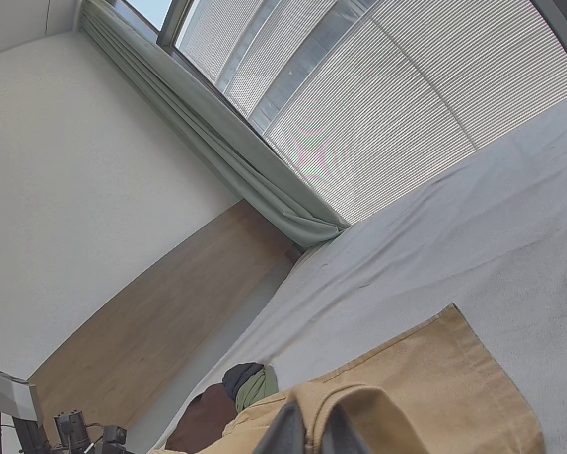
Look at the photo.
Checking: how far is the spot at (319, 190) from my camera right now?
1) 39 centimetres 2) 21 centimetres 3) 74 centimetres 4) 138 centimetres
Answer:
4
is the spot at (99, 123) further away than 200 centimetres from cam
1) Yes 2) No
Answer:
2
Which lies at the greater depth: the spot at (177, 262) or the spot at (455, 393)?
1) the spot at (177, 262) 2) the spot at (455, 393)
Answer:
1
Looking at this photo, would you say the spot at (531, 215) is nearer to the camera than the spot at (337, 209)?
1) Yes 2) No
Answer:
1
I want to know how far the spot at (180, 127) is from the camera.
1) 137 centimetres 2) 35 centimetres 3) 87 centimetres 4) 56 centimetres
Answer:
1
Q: distance between the spot at (531, 215) and the spot at (180, 127)?
1) 153 centimetres 2) 274 centimetres 3) 491 centimetres
Answer:
1
